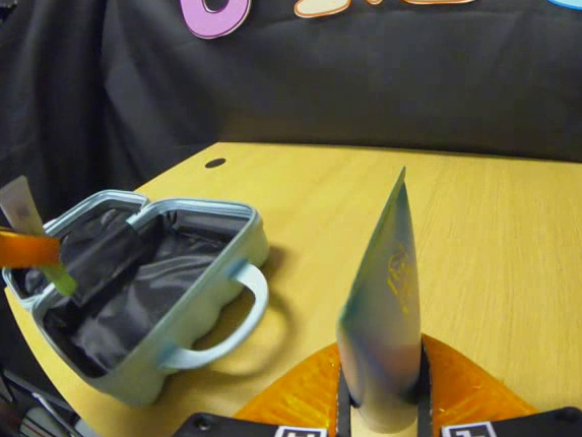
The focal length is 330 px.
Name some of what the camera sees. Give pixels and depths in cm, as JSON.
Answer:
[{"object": "tabletop", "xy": [546, 282], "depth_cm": 27.2}]

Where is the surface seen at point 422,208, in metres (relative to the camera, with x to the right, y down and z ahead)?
(0.194, -0.015, 0.453)

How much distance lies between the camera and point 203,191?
68.2cm

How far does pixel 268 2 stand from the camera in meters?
0.563

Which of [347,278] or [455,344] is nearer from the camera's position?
[455,344]

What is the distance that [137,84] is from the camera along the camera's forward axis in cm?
88.7

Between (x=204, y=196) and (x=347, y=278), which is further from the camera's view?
(x=204, y=196)

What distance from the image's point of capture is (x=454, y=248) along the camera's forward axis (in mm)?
366

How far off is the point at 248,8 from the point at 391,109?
1.392ft

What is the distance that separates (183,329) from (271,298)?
4.71 inches

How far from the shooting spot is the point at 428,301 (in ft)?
1.023

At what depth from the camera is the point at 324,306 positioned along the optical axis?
1.144ft

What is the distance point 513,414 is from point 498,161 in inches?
23.50

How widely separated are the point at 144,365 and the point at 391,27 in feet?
2.249

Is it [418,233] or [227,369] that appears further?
[418,233]

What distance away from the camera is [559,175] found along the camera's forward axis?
428 millimetres

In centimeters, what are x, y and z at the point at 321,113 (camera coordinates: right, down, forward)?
(5.9, -26.3, 68.4)

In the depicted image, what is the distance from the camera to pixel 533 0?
0.318m
